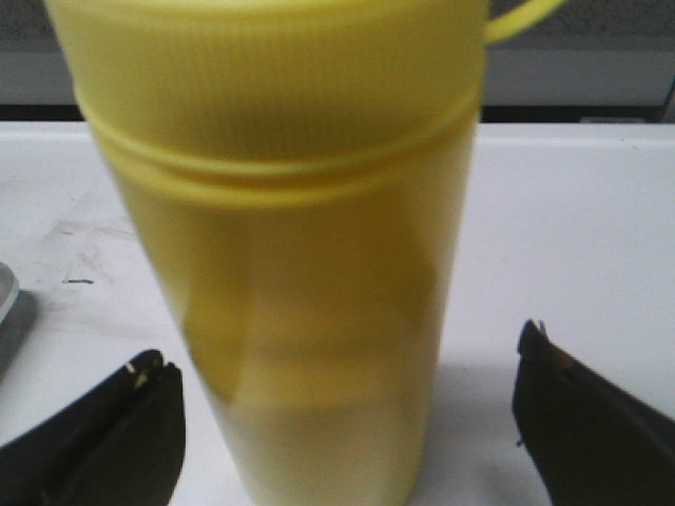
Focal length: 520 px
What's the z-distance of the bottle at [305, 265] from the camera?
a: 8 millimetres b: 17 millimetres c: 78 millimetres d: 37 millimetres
c
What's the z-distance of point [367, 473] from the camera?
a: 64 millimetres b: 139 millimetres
b
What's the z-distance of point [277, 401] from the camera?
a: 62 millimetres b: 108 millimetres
b
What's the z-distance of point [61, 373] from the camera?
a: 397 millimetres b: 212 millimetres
b
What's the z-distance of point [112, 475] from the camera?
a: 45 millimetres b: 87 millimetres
b
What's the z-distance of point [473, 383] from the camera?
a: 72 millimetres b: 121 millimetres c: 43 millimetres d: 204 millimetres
d
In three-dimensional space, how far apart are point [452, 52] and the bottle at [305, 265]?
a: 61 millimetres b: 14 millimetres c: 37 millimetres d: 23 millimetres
c
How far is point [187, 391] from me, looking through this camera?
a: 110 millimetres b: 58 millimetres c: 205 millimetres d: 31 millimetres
c
